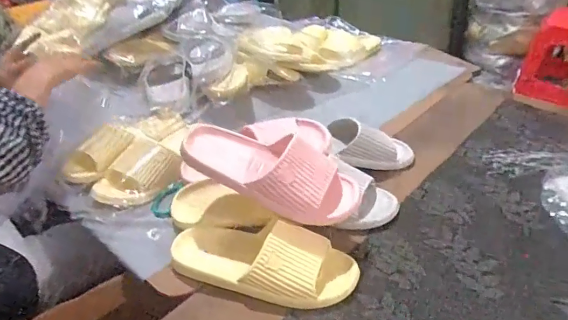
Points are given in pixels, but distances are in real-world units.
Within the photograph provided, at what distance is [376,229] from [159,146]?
38.2 centimetres

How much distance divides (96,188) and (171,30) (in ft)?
1.83

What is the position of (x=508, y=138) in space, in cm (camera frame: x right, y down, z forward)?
(44.7, -4.2, 87.7)

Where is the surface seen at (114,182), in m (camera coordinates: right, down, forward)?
(-0.293, 0.040, 0.740)

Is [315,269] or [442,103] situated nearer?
[315,269]

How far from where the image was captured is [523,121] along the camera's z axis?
92.5 centimetres

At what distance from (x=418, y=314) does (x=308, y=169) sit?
0.23 meters

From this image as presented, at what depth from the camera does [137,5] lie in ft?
3.39

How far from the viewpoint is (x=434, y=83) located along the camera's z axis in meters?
1.07

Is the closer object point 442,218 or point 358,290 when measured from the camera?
point 358,290

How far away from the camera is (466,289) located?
0.58m

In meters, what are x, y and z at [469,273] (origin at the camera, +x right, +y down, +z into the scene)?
(0.257, 0.159, 0.606)

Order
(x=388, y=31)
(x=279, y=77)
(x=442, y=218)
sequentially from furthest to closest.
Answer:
(x=388, y=31) → (x=279, y=77) → (x=442, y=218)

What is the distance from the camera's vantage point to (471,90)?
1044mm

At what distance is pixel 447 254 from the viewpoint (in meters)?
0.63

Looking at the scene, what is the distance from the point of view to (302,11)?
2.25m

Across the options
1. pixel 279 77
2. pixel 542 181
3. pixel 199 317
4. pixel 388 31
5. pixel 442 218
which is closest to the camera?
pixel 199 317

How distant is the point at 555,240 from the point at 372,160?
29.9 cm

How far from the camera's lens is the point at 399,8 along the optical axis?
2.13m

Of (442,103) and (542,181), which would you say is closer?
(542,181)

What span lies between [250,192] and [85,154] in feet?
1.16

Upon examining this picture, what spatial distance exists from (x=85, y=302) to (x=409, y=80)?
851 mm

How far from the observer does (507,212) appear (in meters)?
0.70
